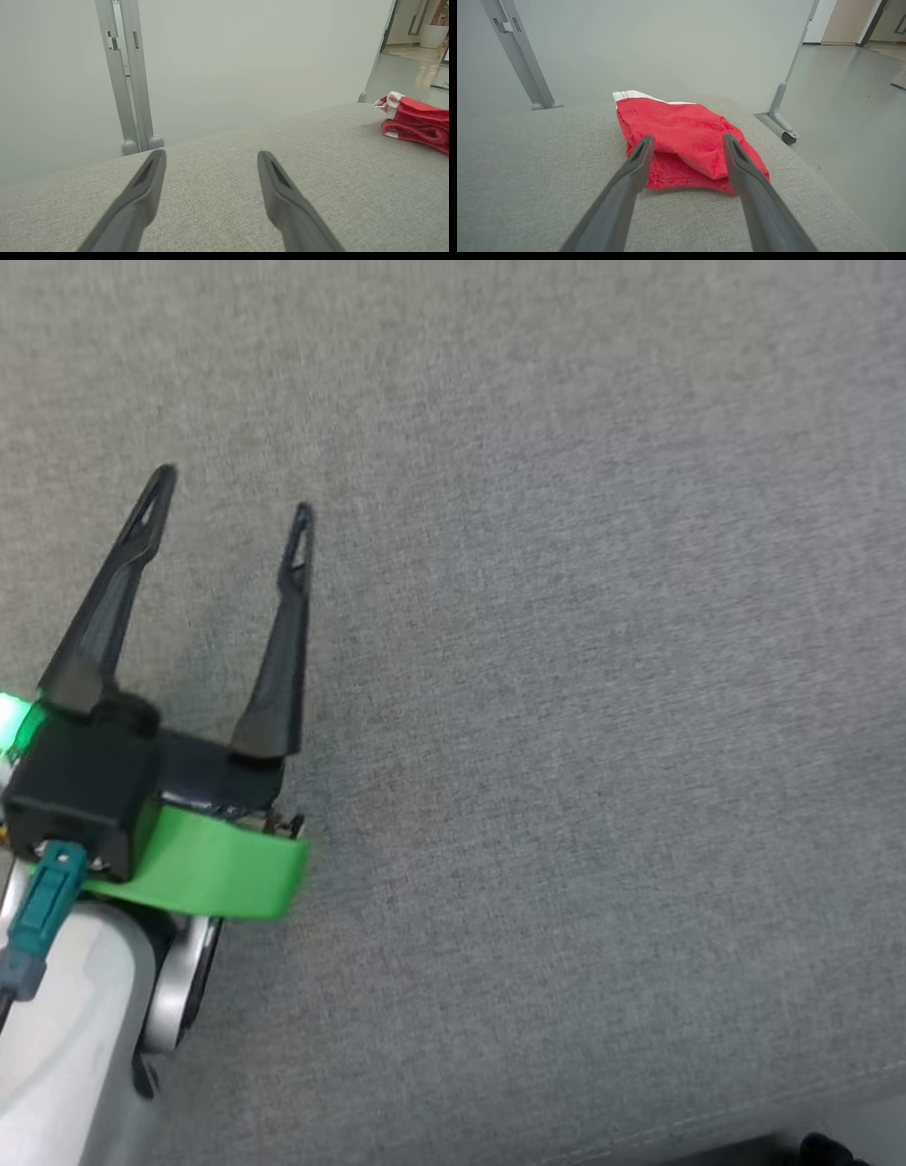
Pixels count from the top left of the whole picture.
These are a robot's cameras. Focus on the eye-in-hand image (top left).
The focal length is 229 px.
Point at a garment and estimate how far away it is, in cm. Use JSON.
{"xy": [442, 125], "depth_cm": 28.7}
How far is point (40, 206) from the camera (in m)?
0.220
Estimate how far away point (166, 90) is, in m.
0.577
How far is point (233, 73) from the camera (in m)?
0.634
